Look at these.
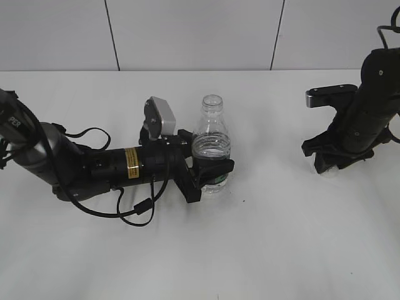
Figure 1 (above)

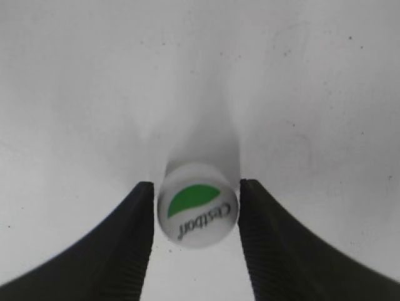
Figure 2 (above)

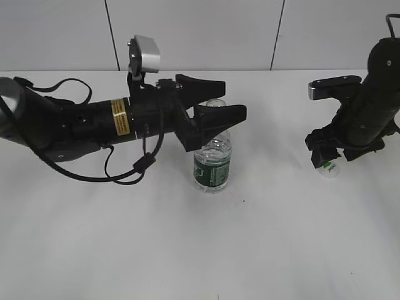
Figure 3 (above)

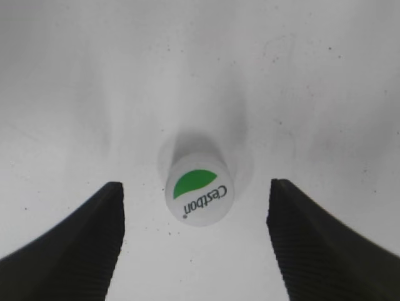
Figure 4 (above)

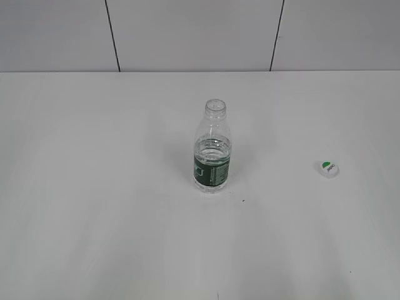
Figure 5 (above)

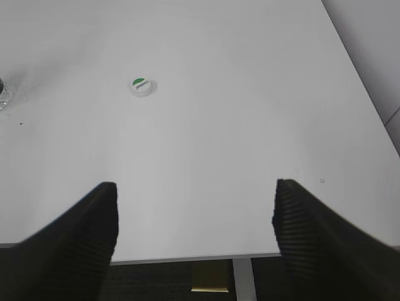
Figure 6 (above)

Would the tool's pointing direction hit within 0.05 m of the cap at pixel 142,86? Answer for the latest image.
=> No
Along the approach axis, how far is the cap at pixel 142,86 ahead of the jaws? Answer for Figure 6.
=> 0.347 m.
